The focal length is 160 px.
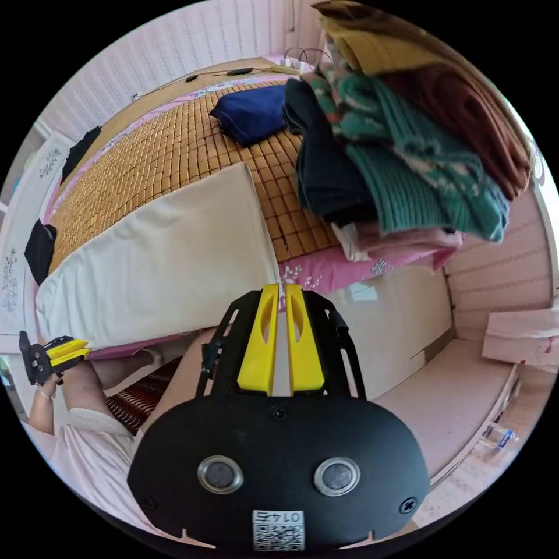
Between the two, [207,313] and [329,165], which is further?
[207,313]

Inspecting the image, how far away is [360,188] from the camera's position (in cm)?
11.4

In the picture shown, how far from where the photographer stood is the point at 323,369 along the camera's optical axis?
6.2 cm

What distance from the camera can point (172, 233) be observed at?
0.714 feet

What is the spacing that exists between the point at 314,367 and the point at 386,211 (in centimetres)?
11.9

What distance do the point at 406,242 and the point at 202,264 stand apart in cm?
28.4

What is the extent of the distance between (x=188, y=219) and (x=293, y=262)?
0.178 metres

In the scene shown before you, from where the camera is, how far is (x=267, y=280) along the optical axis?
0.709 feet

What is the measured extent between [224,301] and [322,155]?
8.08 inches

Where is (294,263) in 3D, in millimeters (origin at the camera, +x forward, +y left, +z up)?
(228, -19, 30)

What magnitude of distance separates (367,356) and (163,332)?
76.5cm

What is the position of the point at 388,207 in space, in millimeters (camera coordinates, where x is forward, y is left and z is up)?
(100, -82, 59)

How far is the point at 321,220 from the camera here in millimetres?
232

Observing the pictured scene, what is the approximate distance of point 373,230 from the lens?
0.185m

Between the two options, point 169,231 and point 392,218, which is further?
point 169,231

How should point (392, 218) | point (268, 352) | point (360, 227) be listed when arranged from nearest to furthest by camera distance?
point (268, 352)
point (392, 218)
point (360, 227)

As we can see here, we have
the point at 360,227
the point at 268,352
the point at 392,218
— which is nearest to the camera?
the point at 268,352

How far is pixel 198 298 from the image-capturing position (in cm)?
21.4

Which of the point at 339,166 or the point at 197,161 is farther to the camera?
the point at 197,161

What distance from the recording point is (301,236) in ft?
0.752

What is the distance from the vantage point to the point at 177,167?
242mm

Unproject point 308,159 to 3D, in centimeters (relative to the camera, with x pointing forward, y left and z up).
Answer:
(11.9, -2.4, 11.2)
